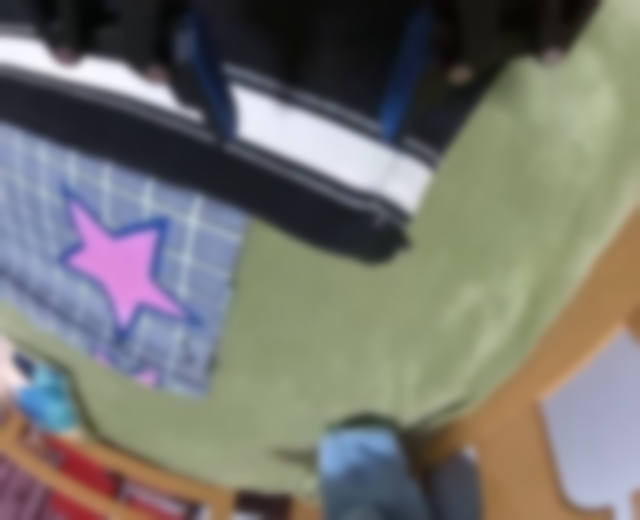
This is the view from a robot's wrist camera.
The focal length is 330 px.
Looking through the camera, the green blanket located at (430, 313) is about eleven inches away.
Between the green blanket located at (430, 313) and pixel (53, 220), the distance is fifteen inches.
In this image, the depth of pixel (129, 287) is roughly twelve inches.
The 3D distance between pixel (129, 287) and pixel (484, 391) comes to seventeen inches.
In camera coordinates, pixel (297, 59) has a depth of six inches.
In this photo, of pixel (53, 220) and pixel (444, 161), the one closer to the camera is pixel (444, 161).
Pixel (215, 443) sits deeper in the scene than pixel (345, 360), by nine inches.
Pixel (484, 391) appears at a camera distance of fourteen inches.
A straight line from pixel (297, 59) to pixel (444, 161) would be five inches long.
